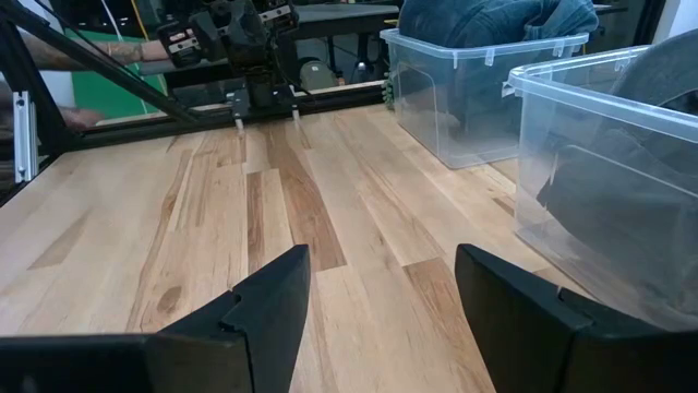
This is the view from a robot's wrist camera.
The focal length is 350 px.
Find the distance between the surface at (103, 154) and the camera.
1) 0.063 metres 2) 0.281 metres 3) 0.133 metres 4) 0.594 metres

4

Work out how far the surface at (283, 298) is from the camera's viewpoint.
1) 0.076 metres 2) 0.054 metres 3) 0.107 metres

1

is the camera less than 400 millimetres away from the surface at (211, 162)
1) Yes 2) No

2

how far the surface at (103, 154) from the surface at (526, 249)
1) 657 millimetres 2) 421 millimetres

1

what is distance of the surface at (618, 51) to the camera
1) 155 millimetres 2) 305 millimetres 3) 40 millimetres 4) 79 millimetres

2

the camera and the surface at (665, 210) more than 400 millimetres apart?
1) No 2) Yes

1

